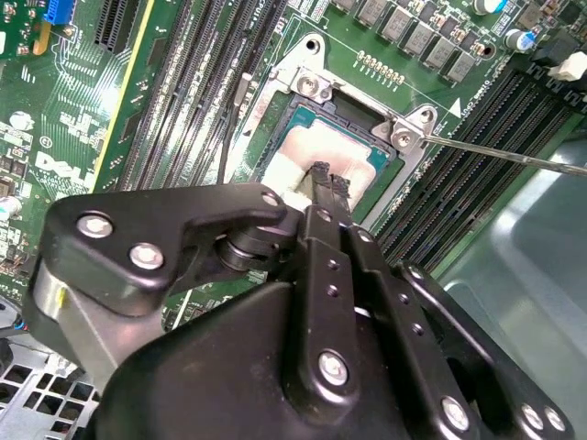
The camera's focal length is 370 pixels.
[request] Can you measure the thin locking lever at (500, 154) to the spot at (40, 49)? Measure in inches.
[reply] around 6 inches
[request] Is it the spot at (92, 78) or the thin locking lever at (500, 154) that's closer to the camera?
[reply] the thin locking lever at (500, 154)
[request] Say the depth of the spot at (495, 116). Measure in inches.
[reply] around 6 inches
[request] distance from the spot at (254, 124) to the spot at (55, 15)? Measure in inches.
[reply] around 3 inches
